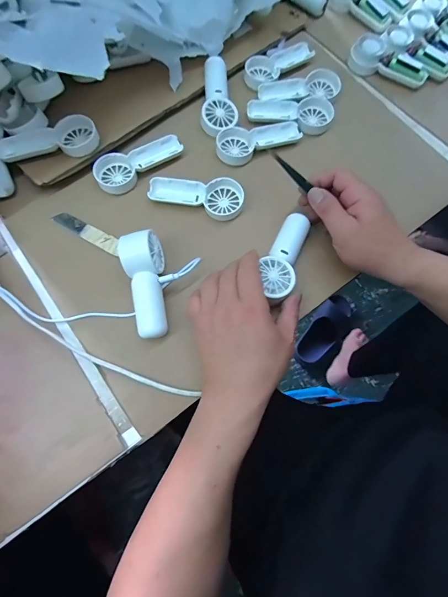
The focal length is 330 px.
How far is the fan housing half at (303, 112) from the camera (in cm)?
43.7
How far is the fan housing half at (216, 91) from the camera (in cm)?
42.7
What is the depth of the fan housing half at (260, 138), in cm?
41.7
